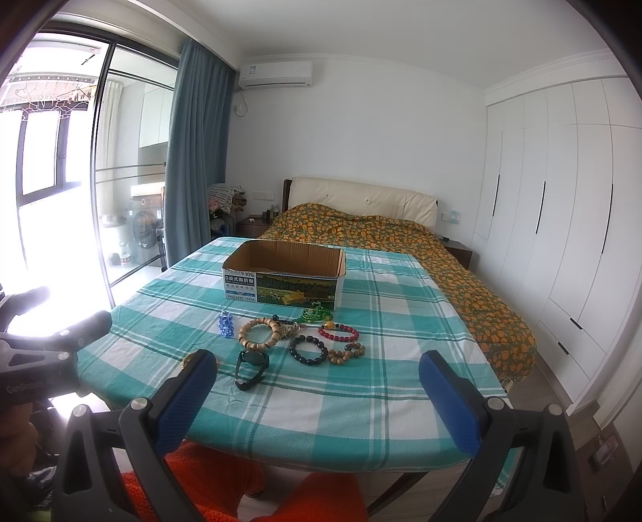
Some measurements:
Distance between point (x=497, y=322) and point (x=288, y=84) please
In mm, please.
It's about 2900 millimetres.
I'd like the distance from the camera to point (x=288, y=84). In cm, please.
That's 210.2 centimetres.
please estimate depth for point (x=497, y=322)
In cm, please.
Point (x=497, y=322) sits about 104.0 centimetres away.
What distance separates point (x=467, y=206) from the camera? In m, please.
Looks like 2.523 metres.
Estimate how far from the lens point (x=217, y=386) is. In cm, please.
33.4 centimetres or so.
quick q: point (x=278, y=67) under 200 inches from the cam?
Yes
